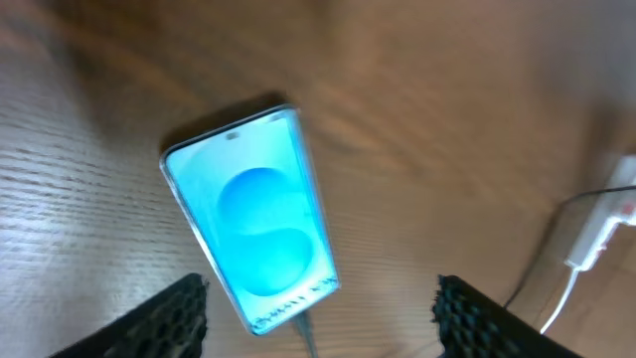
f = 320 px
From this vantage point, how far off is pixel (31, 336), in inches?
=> About 5.9 inches
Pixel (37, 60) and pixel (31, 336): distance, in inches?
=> About 5.0 inches
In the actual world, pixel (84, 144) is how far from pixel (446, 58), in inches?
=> About 8.9 inches
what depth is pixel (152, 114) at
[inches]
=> About 5.7 inches
